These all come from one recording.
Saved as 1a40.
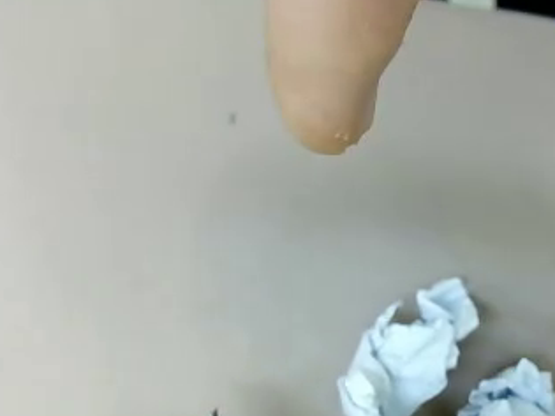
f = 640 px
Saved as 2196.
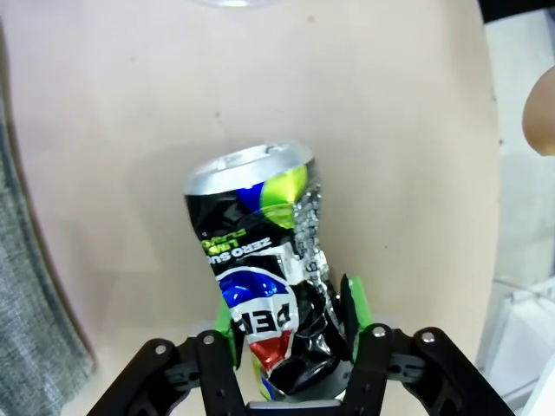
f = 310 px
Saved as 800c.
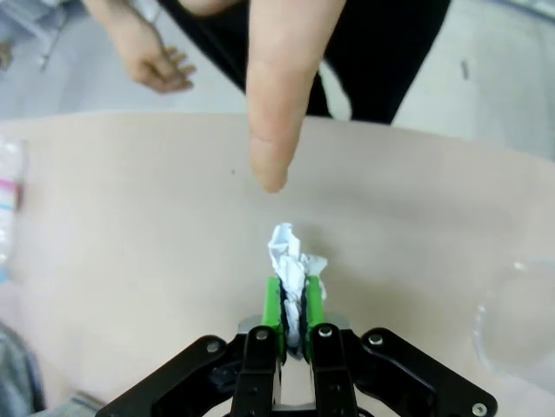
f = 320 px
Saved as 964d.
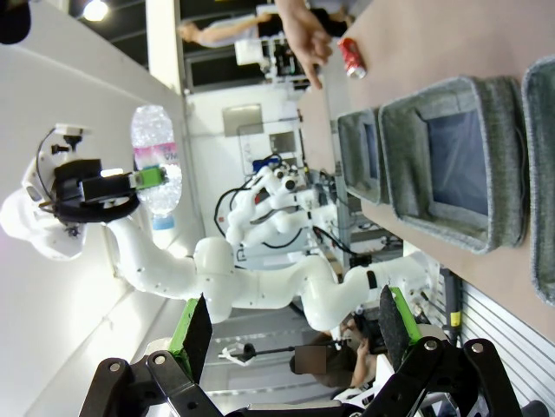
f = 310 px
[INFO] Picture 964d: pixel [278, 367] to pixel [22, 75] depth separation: 88 inches
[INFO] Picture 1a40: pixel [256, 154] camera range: 8 inches
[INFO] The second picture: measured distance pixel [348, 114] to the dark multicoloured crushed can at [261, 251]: 3 inches
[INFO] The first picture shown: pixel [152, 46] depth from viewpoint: 8 inches
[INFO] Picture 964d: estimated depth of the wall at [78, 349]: 75 inches
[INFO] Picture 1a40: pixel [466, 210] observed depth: 7 inches
